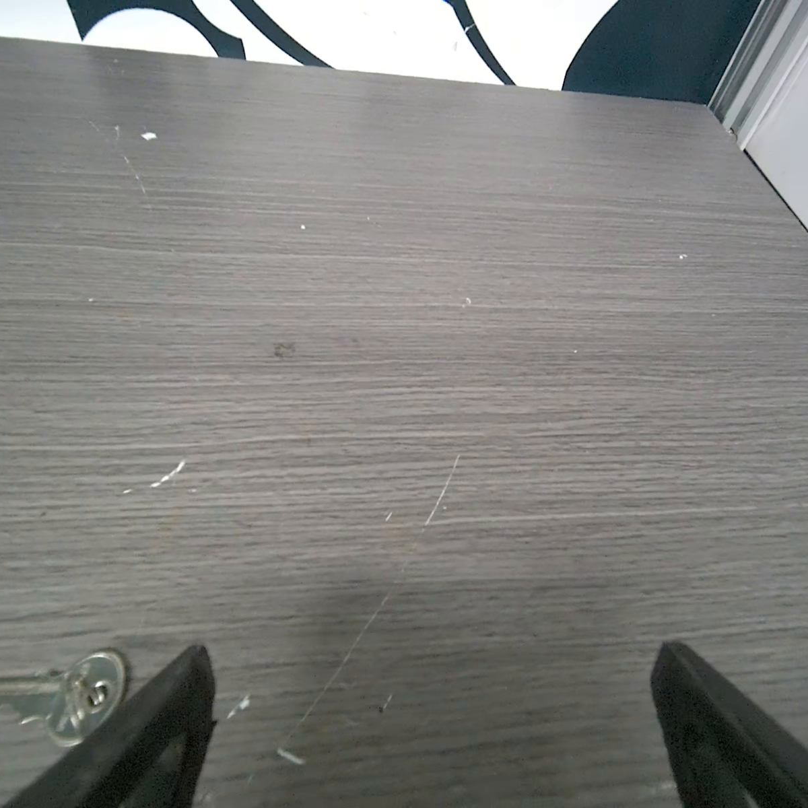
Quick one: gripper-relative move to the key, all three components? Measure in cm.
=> Travel 9.2 centimetres left, 2.7 centimetres down and 1.2 centimetres forward.
